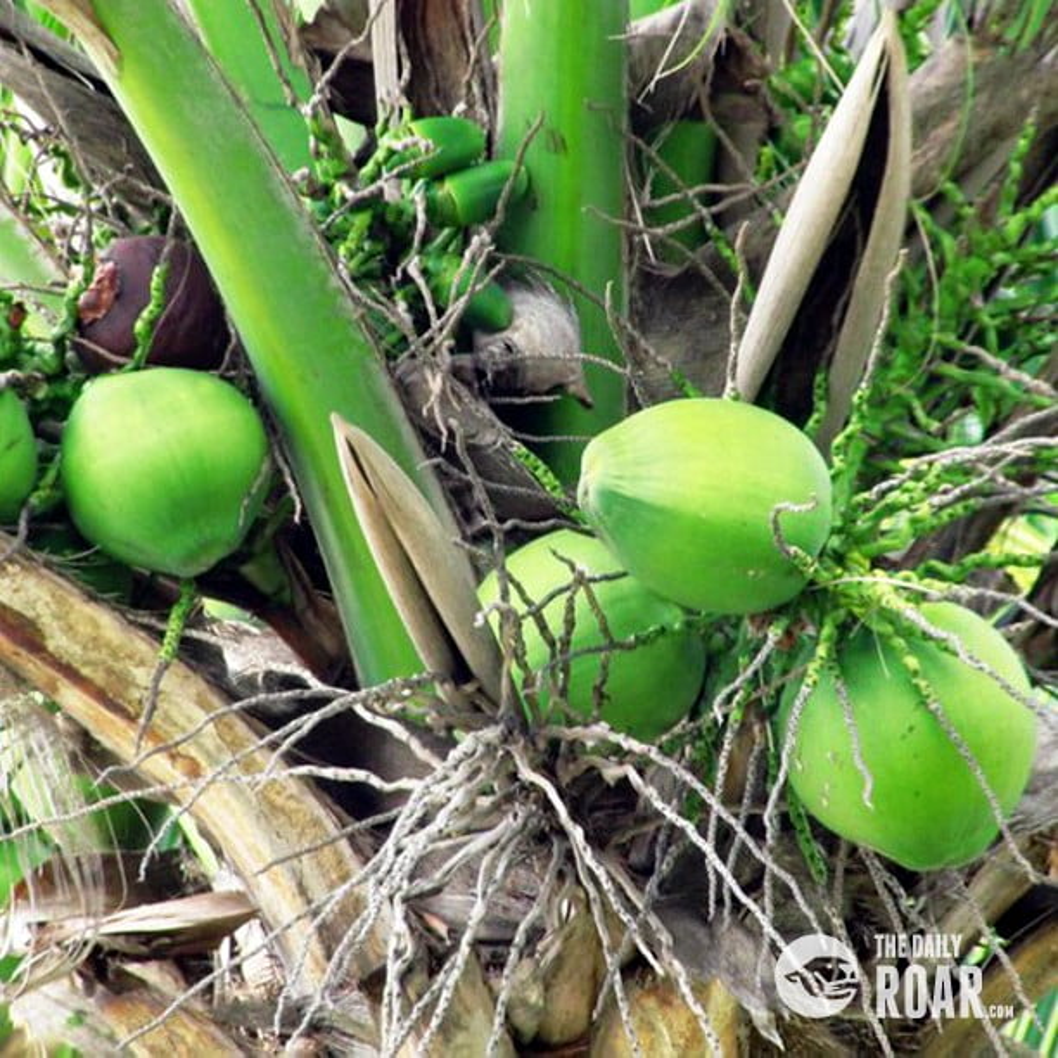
Looking at the dark brown seed pod near (132, 296) and the young coconut near (913, 742), the camera sits closer to the young coconut.
Measured across, the dark brown seed pod near (132, 296) comes to 0.4 feet.
The span of the young coconut near (913, 742) from edge to edge is 0.6 feet.
